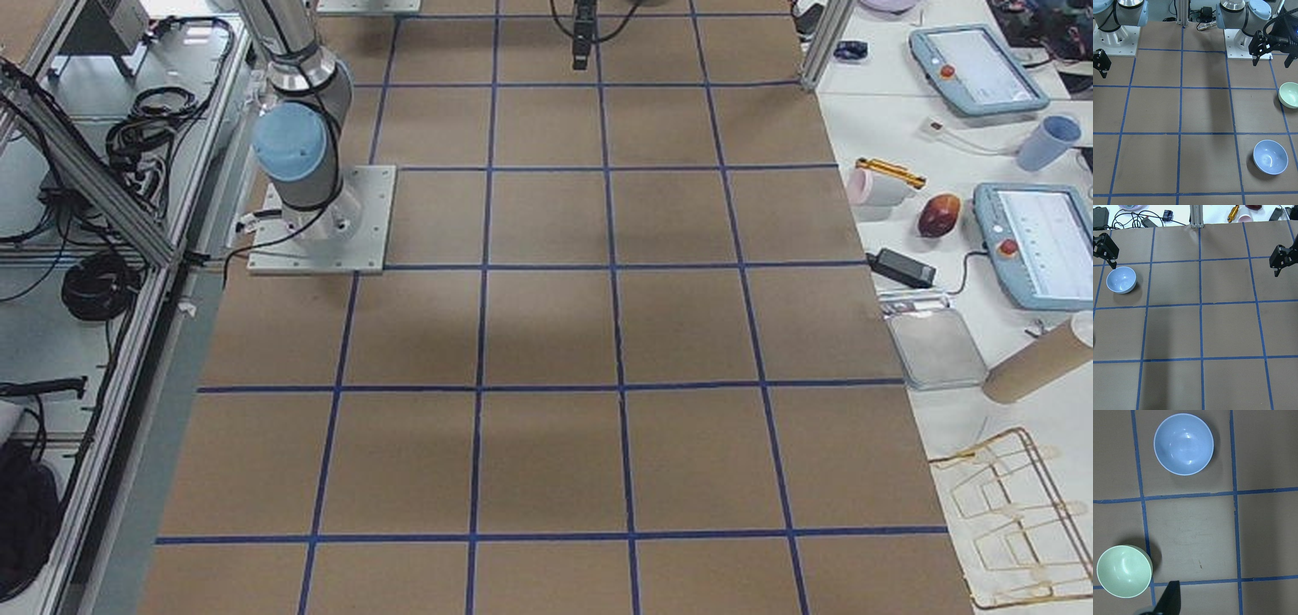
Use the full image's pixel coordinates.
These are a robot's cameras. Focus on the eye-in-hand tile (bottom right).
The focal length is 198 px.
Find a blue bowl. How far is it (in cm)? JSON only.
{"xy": [1183, 444], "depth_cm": 48.6}
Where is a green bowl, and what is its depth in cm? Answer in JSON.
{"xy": [1123, 571], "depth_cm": 53.2}
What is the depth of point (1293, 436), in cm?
49.3
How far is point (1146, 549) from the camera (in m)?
0.537
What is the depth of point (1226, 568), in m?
0.541
